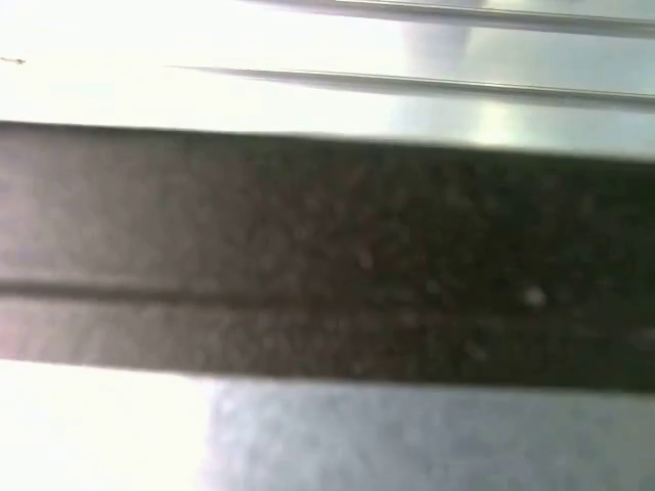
(1) In this picture, how far from the camera is point (100,40)? Reply in plain English.
Solution: From the lens, point (100,40) is about 20.0 cm away.
(2) If you stretched a string from point (427,101) straight to point (425,65), how long would it be? Reply in plain English.
Solution: In the real scene, point (427,101) and point (425,65) are separated by 1.8 cm, point to point.
(3) Estimate the camera's range to point (591,46). Reply in plain English.
Solution: Point (591,46) sits 20.8 cm from the camera.
(4) distance camera point (208,51)
Reply in plain English.
Solution: Point (208,51) is at a depth of 20.8 cm.
(5) What distance is point (427,101) from the camera at? Reply in plain English.
Solution: Seen from the camera, point (427,101) lies at a depth of 21.0 cm.
